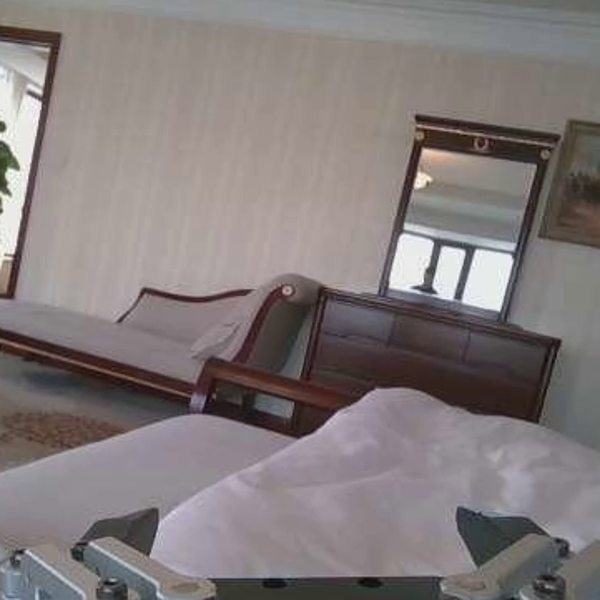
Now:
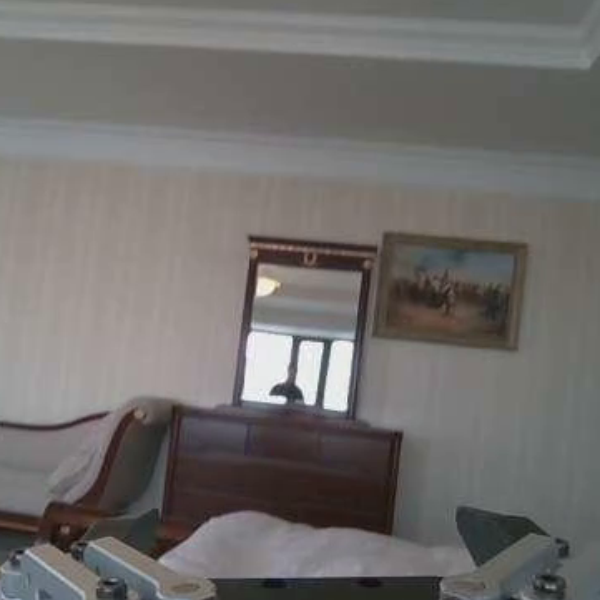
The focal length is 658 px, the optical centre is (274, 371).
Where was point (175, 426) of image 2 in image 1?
[319, 308]
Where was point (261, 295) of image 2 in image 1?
[418, 186]
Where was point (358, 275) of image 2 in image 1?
[532, 166]
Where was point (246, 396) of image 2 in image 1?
[394, 286]
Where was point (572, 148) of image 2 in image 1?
out of view
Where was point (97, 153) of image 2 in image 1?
[263, 17]
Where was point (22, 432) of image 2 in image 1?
[168, 301]
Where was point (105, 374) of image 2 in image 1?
[251, 252]
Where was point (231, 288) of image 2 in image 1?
[391, 171]
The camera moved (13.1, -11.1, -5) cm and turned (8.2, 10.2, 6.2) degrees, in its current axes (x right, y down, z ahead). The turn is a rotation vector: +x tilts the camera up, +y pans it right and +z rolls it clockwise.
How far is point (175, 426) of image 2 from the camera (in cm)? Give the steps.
In image 1: (319, 308)
Lens distortion: small
Corrected for the turn = (319, 308) rotated by (-8.2, -10.2, -6.2) degrees = (200, 404)
Disparity in x = 200 - 175 = 25 px
Pixels from centre = 200 - 274 = -74 px
Depth = (focal length * move right - pixels from centre * move ahead) / disparity = (658 * 13.1 - (-74) * (-5)) / 25 = (8619.8 - 370) / 25 = 8249.8 / 25 = 330.0 cm
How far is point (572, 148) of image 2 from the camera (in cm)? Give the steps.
In image 1: out of view, so can't triangulate
Depth: about 348.6 cm
